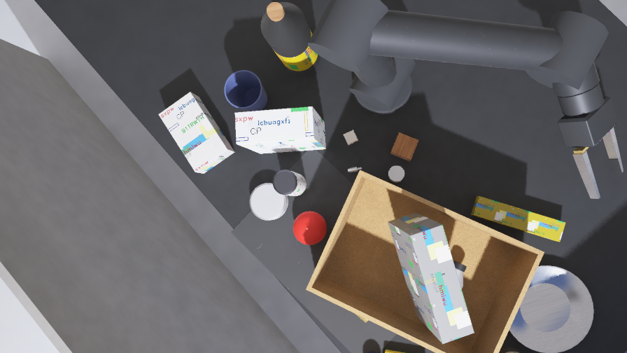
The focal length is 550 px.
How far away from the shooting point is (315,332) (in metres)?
2.14

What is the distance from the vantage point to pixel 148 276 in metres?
1.58

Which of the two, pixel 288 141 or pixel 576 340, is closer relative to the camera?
pixel 288 141

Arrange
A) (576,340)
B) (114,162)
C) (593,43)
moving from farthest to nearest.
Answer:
(114,162), (576,340), (593,43)

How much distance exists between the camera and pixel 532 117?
1.22 meters

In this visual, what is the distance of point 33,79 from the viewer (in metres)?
2.03

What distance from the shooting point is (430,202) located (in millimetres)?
1069

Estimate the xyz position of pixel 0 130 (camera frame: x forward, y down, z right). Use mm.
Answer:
(1512, -126, -859)

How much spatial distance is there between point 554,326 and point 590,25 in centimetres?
62.7

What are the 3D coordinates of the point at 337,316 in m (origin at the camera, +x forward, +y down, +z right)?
(1.250, 0.318, 0.055)

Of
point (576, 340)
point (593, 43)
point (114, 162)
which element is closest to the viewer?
point (593, 43)

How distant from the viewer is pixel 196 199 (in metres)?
2.23

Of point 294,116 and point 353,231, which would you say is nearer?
point 294,116

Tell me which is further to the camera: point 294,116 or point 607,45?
point 607,45

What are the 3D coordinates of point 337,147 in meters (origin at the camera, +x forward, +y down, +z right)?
(1.271, -0.067, 0.056)

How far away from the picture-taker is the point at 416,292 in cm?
108.2

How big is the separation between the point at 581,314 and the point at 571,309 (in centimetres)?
2.1

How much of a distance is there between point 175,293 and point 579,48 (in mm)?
1246

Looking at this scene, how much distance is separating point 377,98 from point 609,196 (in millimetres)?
549

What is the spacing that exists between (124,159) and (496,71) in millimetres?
1507

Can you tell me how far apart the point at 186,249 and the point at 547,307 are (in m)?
1.25

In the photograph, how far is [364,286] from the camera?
4.077ft

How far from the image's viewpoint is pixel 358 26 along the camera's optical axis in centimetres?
89.6
